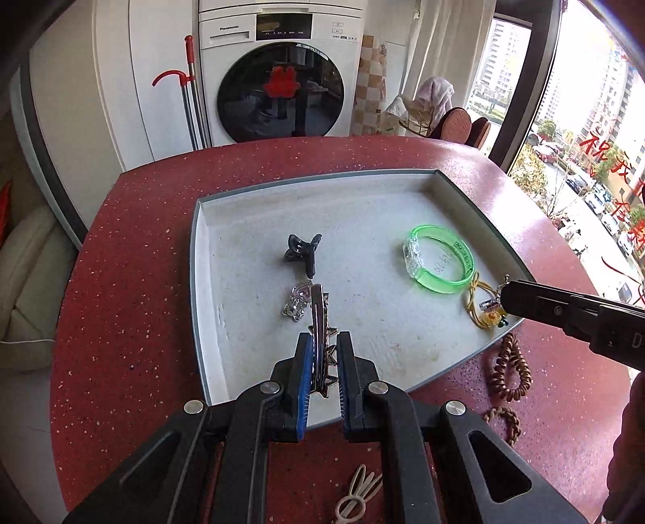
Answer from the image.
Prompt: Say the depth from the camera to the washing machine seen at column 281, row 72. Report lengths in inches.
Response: 26.1

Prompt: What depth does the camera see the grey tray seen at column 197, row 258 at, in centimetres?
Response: 17.9

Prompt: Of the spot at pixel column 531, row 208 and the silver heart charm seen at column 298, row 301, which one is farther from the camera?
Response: spot at pixel column 531, row 208

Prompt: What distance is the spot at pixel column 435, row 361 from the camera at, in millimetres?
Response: 168

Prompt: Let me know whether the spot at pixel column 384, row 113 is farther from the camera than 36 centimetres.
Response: yes

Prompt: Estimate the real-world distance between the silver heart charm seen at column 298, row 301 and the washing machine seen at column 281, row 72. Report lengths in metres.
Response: 0.899

